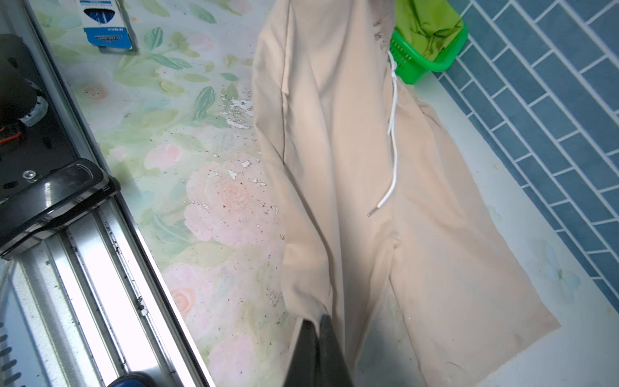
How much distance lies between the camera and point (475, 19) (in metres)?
0.499

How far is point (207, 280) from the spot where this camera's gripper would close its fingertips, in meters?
0.206

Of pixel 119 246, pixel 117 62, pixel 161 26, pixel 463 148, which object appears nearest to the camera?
pixel 119 246

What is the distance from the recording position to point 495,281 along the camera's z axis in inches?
15.20

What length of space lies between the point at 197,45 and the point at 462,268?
570 mm

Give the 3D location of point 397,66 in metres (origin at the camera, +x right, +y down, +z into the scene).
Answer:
(0.168, -0.255, 0.441)

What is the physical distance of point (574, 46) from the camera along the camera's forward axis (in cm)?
40.9

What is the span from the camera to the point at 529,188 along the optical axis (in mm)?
546

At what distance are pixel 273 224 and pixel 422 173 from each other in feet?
0.955

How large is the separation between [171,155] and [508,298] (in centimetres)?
58.1

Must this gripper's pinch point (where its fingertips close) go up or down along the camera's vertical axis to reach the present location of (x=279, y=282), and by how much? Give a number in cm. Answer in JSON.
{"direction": "down", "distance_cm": 4.8}

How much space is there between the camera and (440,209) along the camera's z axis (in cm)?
39.8

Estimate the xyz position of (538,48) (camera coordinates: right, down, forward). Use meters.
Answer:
(0.454, -0.291, 0.442)

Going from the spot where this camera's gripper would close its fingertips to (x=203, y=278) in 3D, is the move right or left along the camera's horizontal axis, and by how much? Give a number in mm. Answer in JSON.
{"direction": "left", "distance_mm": 128}

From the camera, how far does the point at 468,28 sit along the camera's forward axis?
514 mm

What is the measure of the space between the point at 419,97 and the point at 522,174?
0.318 m

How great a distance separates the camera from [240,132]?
13.18 inches

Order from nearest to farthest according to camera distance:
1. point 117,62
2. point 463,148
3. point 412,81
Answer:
point 117,62, point 412,81, point 463,148

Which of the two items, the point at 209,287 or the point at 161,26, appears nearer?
the point at 209,287

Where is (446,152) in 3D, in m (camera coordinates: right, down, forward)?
(0.288, -0.099, 0.476)

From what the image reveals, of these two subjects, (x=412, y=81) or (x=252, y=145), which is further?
(x=412, y=81)

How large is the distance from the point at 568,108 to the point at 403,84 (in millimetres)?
337

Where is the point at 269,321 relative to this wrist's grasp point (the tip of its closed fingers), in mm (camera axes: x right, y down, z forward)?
(-52, 84, 167)

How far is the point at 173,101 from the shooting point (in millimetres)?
316

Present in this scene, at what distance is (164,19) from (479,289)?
678 millimetres

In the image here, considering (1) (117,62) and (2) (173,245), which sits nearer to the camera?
(2) (173,245)

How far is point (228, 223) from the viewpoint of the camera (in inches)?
11.16
